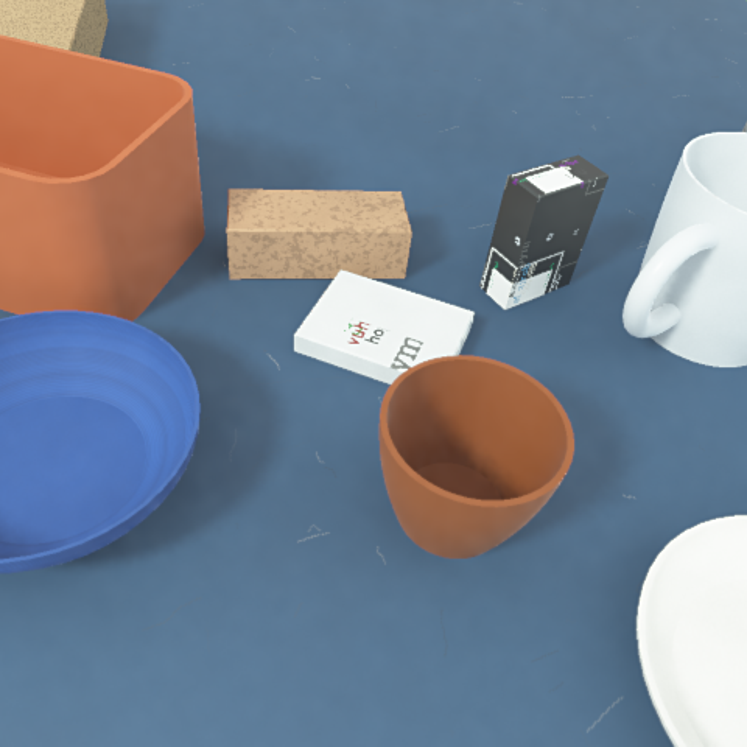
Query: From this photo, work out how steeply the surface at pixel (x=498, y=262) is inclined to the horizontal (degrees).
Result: Roughly 90°.
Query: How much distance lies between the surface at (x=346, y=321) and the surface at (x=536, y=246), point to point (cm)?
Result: Roughly 8.9 cm.
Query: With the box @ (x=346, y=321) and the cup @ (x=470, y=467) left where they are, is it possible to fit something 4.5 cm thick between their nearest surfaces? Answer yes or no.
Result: No.
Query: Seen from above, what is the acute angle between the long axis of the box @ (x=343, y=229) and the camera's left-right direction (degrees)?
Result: Roughly 7°.
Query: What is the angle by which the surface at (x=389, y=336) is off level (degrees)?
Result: Roughly 0°.
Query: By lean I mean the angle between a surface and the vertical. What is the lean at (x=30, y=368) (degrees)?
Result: Roughly 49°.
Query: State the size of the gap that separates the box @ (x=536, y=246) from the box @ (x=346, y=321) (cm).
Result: Roughly 2.2 cm.
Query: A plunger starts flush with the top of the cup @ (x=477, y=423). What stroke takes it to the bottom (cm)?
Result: Roughly 4.5 cm.
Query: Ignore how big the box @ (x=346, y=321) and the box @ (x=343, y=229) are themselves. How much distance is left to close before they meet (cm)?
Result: Roughly 0.5 cm.
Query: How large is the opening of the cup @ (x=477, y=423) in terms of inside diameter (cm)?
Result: Roughly 5.6 cm.
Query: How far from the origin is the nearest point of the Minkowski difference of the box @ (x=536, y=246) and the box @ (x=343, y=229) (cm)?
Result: Roughly 3.6 cm.
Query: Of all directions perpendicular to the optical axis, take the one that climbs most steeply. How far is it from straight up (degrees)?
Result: Roughly 46°.
